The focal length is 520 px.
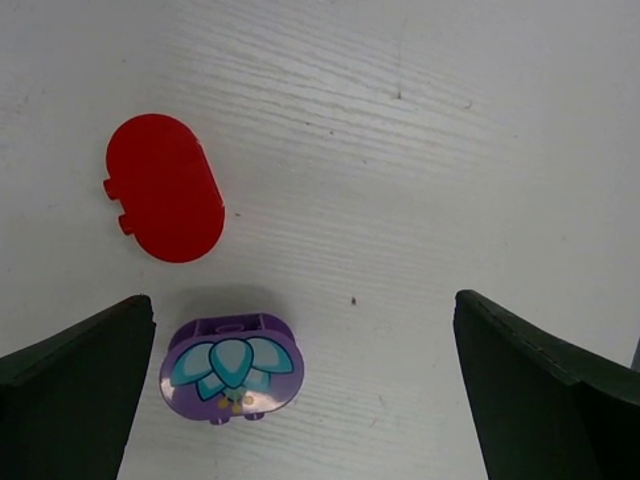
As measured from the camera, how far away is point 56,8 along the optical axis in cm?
22.9

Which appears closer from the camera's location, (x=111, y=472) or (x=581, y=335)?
(x=111, y=472)

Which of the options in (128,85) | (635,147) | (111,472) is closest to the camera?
(111,472)

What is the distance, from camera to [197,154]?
0.217 meters

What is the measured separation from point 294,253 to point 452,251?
0.084 metres

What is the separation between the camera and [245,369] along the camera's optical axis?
0.759ft

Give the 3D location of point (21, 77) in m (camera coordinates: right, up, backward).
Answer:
(-0.133, 0.072, -0.230)

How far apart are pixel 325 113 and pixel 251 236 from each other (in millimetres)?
70

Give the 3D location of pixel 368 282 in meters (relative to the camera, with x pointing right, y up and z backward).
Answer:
(0.025, -0.022, -0.269)

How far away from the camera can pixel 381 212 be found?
26.6 centimetres

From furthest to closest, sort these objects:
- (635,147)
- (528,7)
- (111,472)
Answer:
1. (635,147)
2. (528,7)
3. (111,472)

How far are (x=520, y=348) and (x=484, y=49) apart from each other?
209mm

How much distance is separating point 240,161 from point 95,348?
0.153 metres

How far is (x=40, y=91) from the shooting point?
23.2 cm

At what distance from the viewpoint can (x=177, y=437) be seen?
26.1cm

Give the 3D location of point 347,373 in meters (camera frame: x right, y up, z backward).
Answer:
(0.014, -0.069, -0.273)

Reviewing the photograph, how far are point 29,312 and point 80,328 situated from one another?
0.506ft

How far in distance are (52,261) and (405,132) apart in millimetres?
180

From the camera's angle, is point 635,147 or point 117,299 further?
point 635,147

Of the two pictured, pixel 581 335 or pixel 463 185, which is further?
pixel 581 335

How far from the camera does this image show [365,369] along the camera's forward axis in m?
0.274

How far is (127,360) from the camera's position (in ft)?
0.423

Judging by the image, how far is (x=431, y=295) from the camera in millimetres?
276
